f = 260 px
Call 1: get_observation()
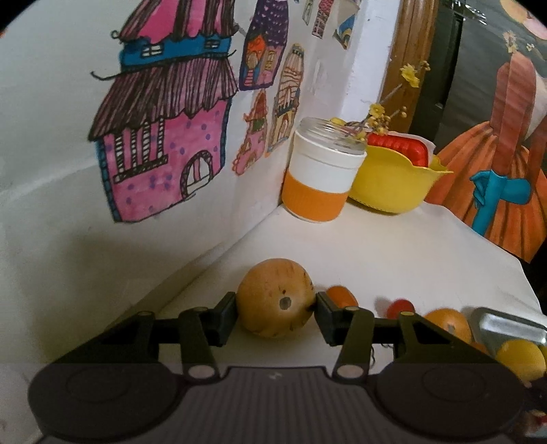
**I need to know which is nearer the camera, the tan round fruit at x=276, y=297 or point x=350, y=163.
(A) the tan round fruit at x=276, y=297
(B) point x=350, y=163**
(A) the tan round fruit at x=276, y=297

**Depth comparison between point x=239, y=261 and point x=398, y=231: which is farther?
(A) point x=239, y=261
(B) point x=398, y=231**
(B) point x=398, y=231

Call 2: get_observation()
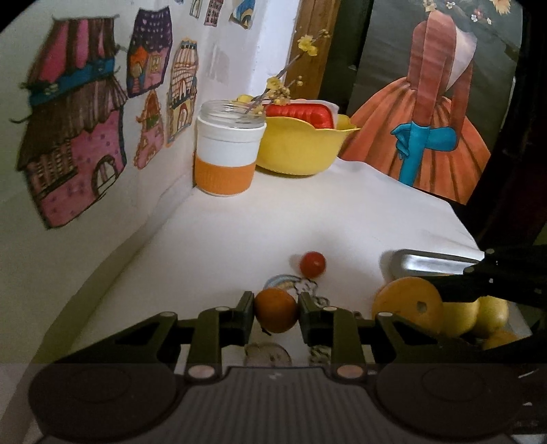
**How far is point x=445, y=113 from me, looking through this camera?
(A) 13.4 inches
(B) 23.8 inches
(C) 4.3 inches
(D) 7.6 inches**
(B) 23.8 inches

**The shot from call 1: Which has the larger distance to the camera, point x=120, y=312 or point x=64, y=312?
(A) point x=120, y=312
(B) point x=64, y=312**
(A) point x=120, y=312

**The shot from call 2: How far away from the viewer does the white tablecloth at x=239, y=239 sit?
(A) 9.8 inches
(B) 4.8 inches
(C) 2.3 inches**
(A) 9.8 inches

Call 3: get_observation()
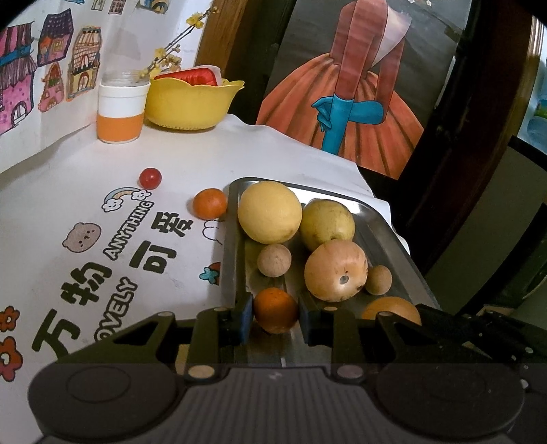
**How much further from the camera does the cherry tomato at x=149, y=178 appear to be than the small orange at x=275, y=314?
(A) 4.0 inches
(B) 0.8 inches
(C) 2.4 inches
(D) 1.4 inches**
(A) 4.0 inches

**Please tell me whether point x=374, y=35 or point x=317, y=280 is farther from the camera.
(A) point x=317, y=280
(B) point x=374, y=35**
(B) point x=374, y=35

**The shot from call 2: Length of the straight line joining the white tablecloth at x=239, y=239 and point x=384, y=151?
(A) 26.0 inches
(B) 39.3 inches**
(A) 26.0 inches

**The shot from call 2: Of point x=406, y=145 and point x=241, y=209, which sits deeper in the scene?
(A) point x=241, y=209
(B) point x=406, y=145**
(B) point x=406, y=145

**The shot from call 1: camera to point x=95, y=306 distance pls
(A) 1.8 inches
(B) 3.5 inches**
(B) 3.5 inches

